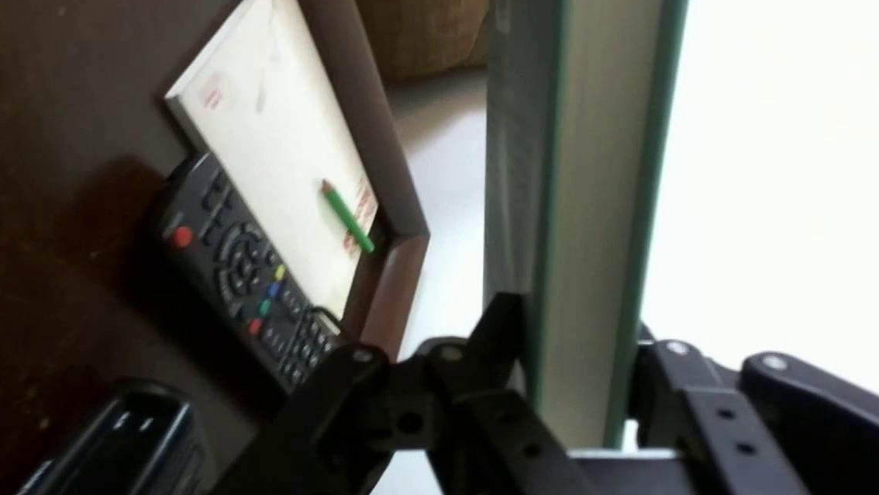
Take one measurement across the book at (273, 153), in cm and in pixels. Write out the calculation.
True size ≈ 19.3 cm
Opposite edges: (221, 25), (339, 317)
Apparent size = √((339 − 221)² + (317 − 25)²) = 315 px
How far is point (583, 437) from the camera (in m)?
0.140
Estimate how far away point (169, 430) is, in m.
0.203
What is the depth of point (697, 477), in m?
0.089
